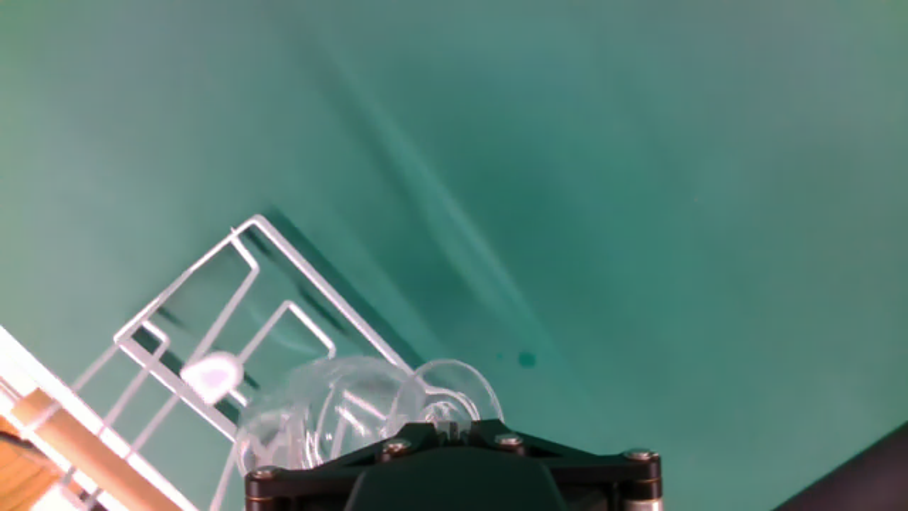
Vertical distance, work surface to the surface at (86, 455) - 18.6 centimetres
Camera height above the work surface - 42.2 centimetres
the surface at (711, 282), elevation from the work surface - 0.0 centimetres
